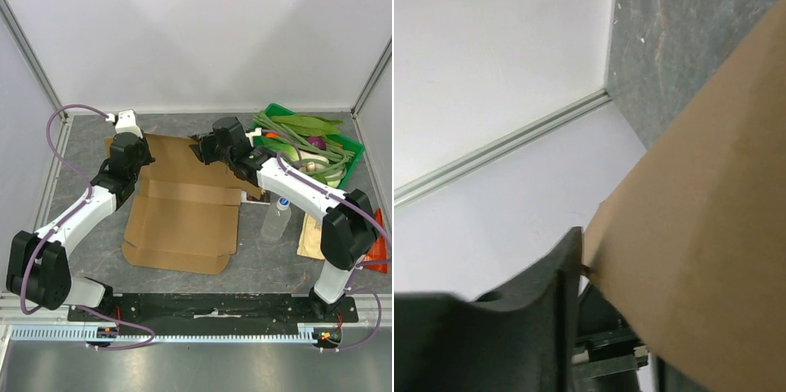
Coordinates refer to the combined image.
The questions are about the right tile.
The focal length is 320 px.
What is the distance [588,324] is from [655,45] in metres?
0.386

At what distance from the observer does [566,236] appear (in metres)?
0.134

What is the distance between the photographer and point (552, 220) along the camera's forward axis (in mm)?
718

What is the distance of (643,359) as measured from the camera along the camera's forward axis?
22.2 centimetres

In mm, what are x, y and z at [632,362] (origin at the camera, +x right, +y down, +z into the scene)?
(30, 119, 224)

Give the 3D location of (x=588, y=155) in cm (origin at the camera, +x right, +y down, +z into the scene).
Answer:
(-0.2, -9.5, 75.5)

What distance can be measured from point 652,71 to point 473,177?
46.1 cm

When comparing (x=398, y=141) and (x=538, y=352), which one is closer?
(x=538, y=352)

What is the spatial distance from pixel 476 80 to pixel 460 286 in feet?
1.355

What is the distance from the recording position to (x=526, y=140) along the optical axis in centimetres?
74.8

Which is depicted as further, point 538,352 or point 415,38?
point 415,38

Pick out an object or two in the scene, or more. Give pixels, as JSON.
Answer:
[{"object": "panel", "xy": [747, 204]}]

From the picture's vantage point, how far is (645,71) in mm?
513

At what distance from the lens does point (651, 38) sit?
45.1cm

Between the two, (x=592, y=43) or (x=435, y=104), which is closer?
(x=435, y=104)

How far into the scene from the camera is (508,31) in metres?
0.487

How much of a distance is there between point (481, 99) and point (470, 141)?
5.13 inches

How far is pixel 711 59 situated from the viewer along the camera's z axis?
0.361 metres
